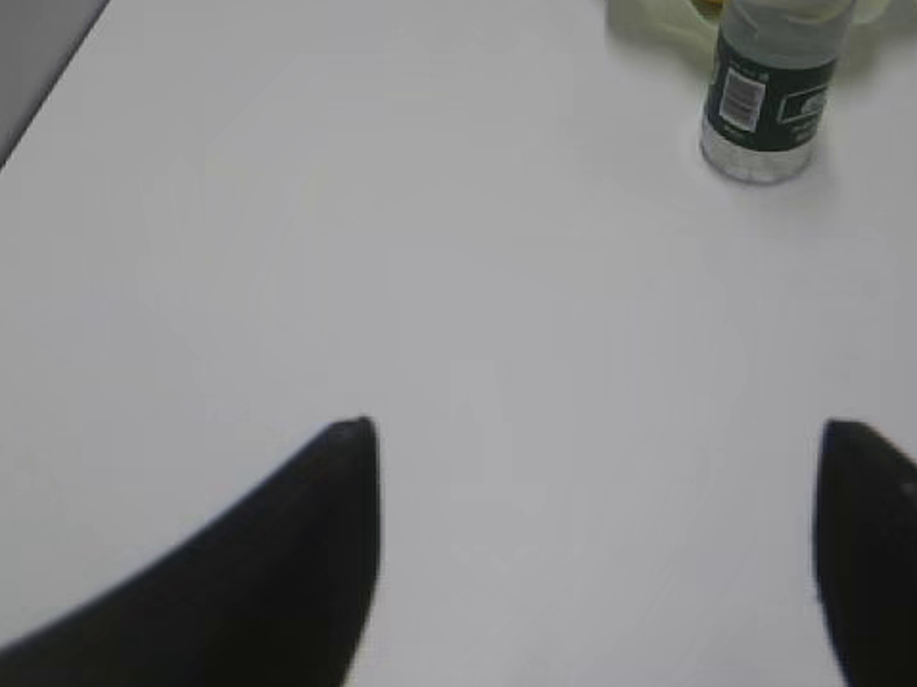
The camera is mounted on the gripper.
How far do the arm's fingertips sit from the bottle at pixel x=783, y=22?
13.2 inches
